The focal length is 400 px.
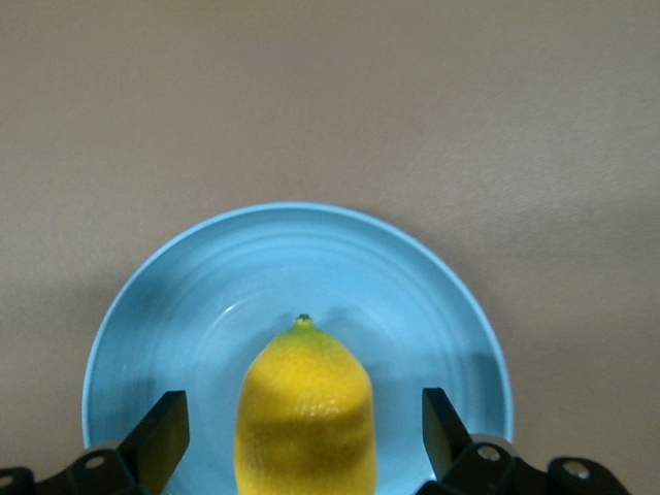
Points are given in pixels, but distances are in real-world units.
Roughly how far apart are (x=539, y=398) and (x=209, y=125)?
0.221 metres

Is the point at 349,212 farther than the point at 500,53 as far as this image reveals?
No

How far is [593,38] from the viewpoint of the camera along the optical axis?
197mm

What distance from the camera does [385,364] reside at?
19.8 centimetres

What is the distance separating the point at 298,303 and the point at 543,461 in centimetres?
15.0

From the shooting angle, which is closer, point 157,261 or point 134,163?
point 157,261

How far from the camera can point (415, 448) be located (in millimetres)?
197

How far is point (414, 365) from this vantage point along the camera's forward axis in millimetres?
197

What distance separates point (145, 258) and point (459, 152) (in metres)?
0.172

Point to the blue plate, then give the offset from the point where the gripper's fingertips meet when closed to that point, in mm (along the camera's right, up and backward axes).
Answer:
[187,299], offset (-61, 35, -33)

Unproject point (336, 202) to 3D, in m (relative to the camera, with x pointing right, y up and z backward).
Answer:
(0.002, 0.024, -0.205)

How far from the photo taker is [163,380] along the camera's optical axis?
0.647ft

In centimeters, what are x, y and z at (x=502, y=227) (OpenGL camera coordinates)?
(8.6, 1.1, -20.2)

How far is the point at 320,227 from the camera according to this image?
189 millimetres

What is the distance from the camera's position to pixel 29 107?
0.696 feet

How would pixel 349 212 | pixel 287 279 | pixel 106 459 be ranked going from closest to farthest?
pixel 106 459
pixel 349 212
pixel 287 279

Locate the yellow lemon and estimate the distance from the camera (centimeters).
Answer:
[306,414], 14.8 centimeters

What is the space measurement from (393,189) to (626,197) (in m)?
0.116

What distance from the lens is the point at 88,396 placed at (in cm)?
18.5
